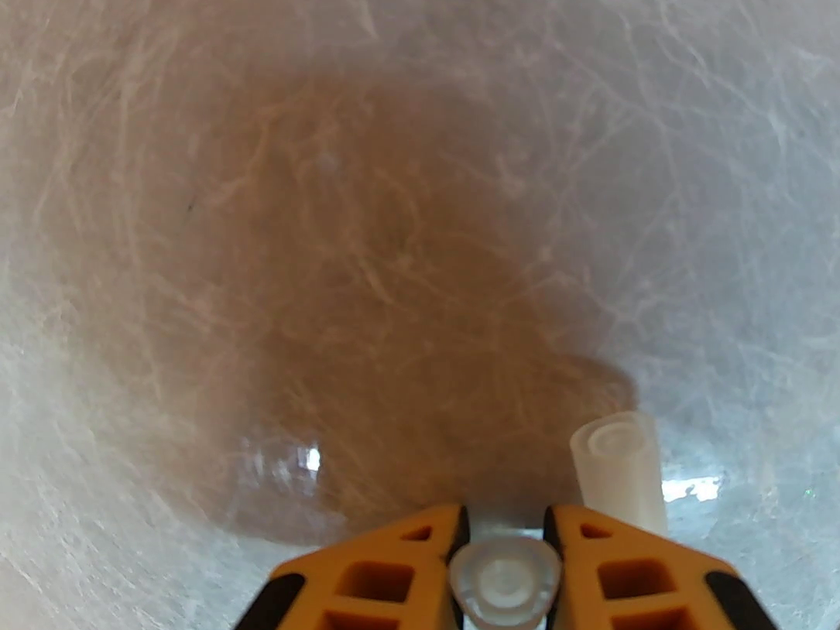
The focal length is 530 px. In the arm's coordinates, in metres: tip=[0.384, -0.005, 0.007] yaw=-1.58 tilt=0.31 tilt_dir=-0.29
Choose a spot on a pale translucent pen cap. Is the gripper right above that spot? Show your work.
Pale translucent pen cap: at (614, 451)
Where the gripper would land: (466, 499)
Error right in the image: about 0.027 m
Error up in the image: about 0.011 m
Image right, in the arm's axes = (cos(yaw), sin(yaw)) = (cos(-1.58), sin(-1.58)) = (-0.009, -1.000)
Image up, in the arm's axes = (-sin(yaw), cos(yaw)) = (1.000, -0.009)
Move = error right * image right + error up * image up = 0.027 * (-0.009, -1.000) + 0.011 * (1.000, -0.009) = (0.011, -0.027) m
Goal = tip + move = (0.384, -0.005) + (0.011, -0.027) = (0.395, -0.032) m
Length of the move = sqrt(0.011^2 + (-0.027)^2) = 0.029 m
Lined up (within 0.02 m)? 0.029 >= 0.02, so no
